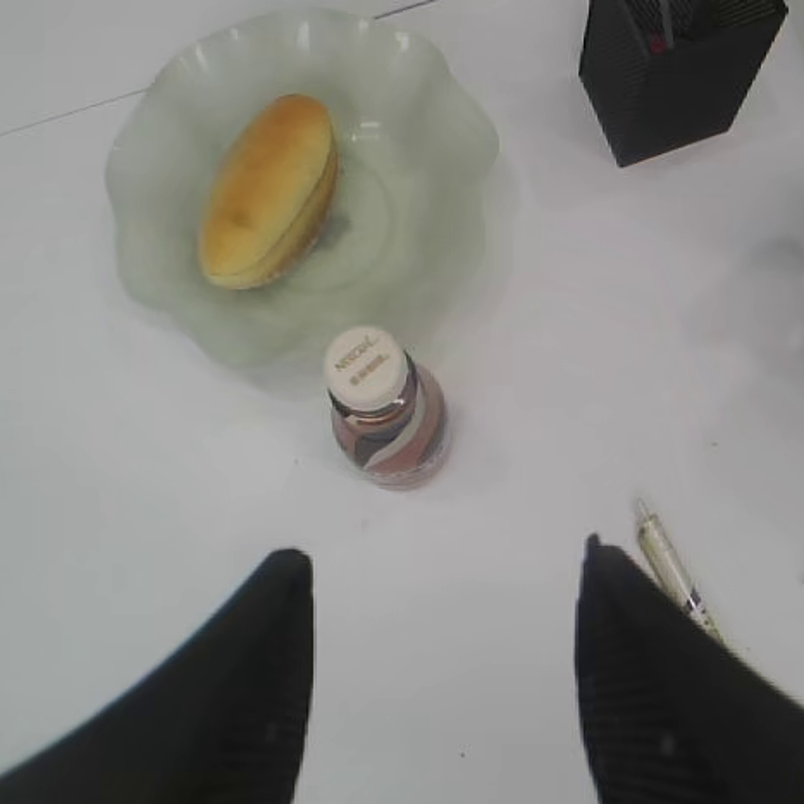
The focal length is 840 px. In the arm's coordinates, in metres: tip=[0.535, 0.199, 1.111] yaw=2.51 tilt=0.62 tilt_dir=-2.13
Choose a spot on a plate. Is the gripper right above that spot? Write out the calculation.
Plate: pixel (402, 240)
Going straight down, the gripper lands at: (471, 606)
Gap right in the picture ≈ -0.041 m
Gap up in the picture ≈ 0.214 m
Picture right, in the arm's axes = (cos(yaw), sin(yaw)) = (cos(2.51), sin(2.51)) = (-0.807, 0.590)
Picture up, in the arm's axes = (-sin(yaw), cos(yaw)) = (-0.590, -0.807)
Move = gap right × picture right + gap up × picture up = -0.041 × (-0.807, 0.590) + 0.214 × (-0.590, -0.807) = (-0.093, -0.197) m
Goal = tip + move = (0.535, 0.199) + (-0.093, -0.197) = (0.442, 0.002) m
Distance to move = √((-0.093)² + (-0.197)²) = 0.218 m
Lined up (within 0.02 m)? 0.218 ≥ 0.02, so no
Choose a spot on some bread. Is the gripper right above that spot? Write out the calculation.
Bread: pixel (271, 193)
Going straight down, the gripper lands at: (471, 606)
Gap right in the picture ≈ -0.107 m
Gap up in the picture ≈ 0.214 m
Picture right, in the arm's axes = (cos(yaw), sin(yaw)) = (cos(2.51), sin(2.51)) = (-0.807, 0.590)
Picture up, in the arm's axes = (-sin(yaw), cos(yaw)) = (-0.590, -0.807)
Move = gap right × picture right + gap up × picture up = -0.107 × (-0.807, 0.590) + 0.214 × (-0.590, -0.807) = (-0.040, -0.236) m
Goal = tip + move = (0.535, 0.199) + (-0.040, -0.236) = (0.495, -0.037) m
Distance to move = √((-0.040)² + (-0.236)²) = 0.239 m
Lined up (within 0.02 m)? 0.239 ≥ 0.02, so no
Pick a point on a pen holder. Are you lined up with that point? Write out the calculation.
Pen holder: pixel (661, 95)
Going straight down, the gripper lands at: (471, 606)
Gap right in the picture ≈ 0.103 m
Gap up in the picture ≈ 0.265 m
Picture right, in the arm's axes = (cos(yaw), sin(yaw)) = (cos(2.51), sin(2.51)) = (-0.807, 0.590)
Picture up, in the arm's axes = (-sin(yaw), cos(yaw)) = (-0.590, -0.807)
Move = gap right × picture right + gap up × picture up = 0.103 × (-0.807, 0.590) + 0.265 × (-0.590, -0.807) = (-0.239, -0.153) m
Goal = tip + move = (0.535, 0.199) + (-0.239, -0.153) = (0.296, 0.046) m
Distance to move = √((-0.239)² + (-0.153)²) = 0.284 m
Lined up (within 0.02 m)? 0.284 ≥ 0.02, so no
